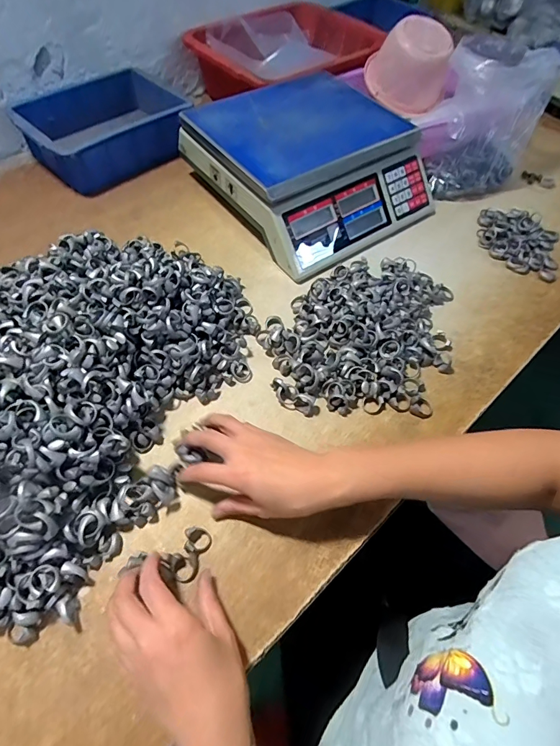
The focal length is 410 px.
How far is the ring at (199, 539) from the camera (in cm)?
37.7
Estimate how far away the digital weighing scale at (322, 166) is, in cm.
62.5
